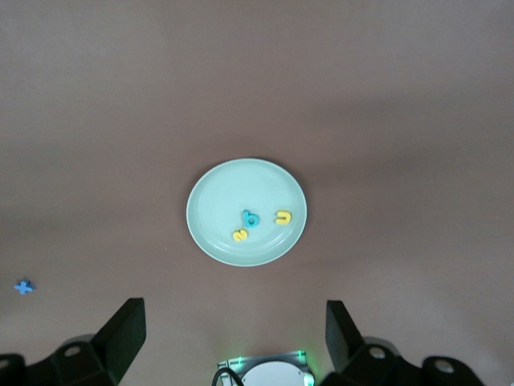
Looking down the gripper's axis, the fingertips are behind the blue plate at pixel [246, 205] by 368 millimetres.
